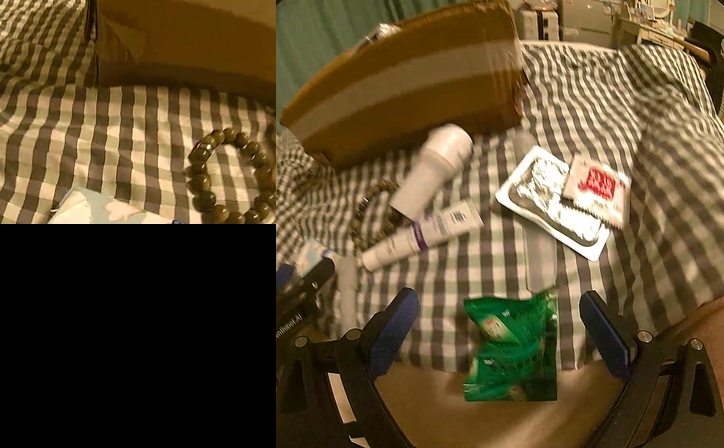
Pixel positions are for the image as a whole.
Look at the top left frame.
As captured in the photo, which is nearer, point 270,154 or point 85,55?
point 270,154

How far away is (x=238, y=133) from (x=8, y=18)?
340 mm

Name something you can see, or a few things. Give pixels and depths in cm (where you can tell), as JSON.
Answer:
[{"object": "cardboard box", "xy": [211, 14], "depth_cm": 15.3}, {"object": "bead bracelet", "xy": [233, 180]}]

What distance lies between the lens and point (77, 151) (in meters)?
0.15

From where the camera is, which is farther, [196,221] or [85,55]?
[85,55]

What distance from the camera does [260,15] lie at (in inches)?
5.90

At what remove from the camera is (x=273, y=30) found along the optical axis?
0.515 ft

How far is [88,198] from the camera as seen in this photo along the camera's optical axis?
0.12m

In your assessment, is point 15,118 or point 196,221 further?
point 15,118

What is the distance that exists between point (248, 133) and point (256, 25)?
0.09 metres

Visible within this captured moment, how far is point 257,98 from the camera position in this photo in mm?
212

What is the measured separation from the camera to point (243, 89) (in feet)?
0.66

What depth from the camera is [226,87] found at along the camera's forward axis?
202 mm

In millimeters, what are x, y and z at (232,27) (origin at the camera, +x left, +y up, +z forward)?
(-66, 62, 159)

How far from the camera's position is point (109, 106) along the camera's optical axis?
0.19m

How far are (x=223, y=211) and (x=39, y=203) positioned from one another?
0.11 metres

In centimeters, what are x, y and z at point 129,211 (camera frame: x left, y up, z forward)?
(0.4, -4.9, 11.4)
